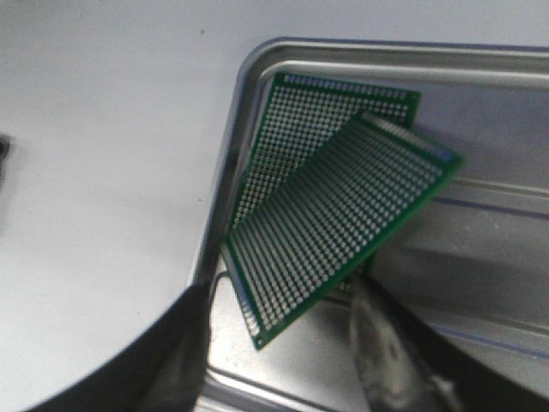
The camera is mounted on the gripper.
What's the range from the camera to the surface at column 341, row 335? (Unit: centimeters)
11 centimetres.
Could you estimate how far the surface at column 425, row 169 is from the camera? (Unit: centimeters)
13 centimetres.
Which is further off, the surface at column 178, row 134 or the surface at column 336, row 362?
The surface at column 178, row 134.
Give me the depth of the surface at column 222, row 142. (Unit: centimeters)
18 centimetres.
Find the distance between the surface at column 330, row 57 and the camera. (Unit: centimeters)
17 centimetres.
Where along the depth axis is the surface at column 162, row 305, counting from the camera? (Unit: centimeters)
18 centimetres.
What's the as-the-crow-flies distance from the surface at column 162, row 305 to the surface at column 178, row 134? (Unit: centimeters)
8 centimetres.
